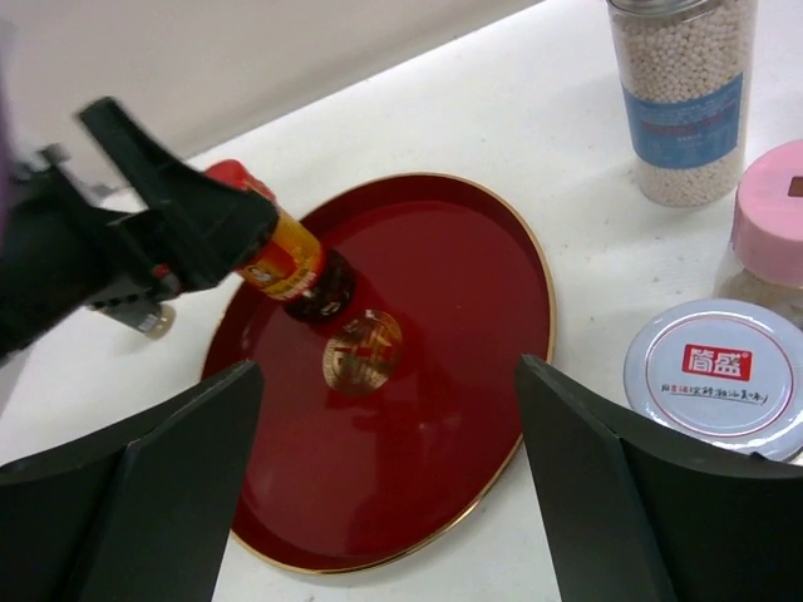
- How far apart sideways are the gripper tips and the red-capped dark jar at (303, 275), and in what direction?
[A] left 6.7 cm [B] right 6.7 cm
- [A] left 6.7 cm
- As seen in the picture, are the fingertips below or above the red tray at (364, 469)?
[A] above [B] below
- [A] above
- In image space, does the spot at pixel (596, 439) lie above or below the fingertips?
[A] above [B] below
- [B] below
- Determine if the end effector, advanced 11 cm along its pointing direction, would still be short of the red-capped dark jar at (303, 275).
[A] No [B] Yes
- [B] Yes
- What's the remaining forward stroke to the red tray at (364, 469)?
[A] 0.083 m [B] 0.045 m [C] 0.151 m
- [B] 0.045 m
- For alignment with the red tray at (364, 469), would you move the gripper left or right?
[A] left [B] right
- [A] left
